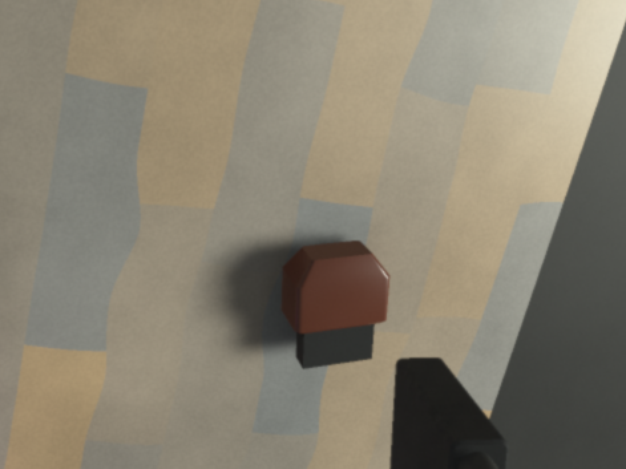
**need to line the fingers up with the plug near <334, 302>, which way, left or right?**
Pretty sure it's right.

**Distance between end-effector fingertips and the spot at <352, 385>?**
Estimated at 9.1 centimetres.

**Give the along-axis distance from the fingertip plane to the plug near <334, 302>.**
The plug near <334, 302>: 5.0 centimetres.

